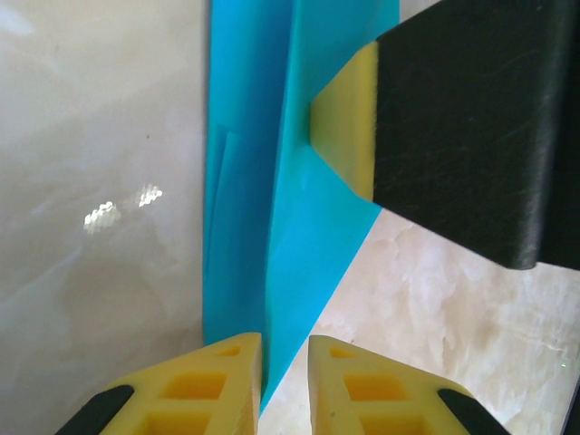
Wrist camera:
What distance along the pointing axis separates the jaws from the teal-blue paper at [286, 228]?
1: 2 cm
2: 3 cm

2: 3 cm

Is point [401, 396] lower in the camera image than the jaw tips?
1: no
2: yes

2: yes

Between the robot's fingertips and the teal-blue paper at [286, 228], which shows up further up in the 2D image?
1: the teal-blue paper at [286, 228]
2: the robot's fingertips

1: the teal-blue paper at [286, 228]

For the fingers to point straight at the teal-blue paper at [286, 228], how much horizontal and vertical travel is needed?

left by 0 cm, up by 2 cm

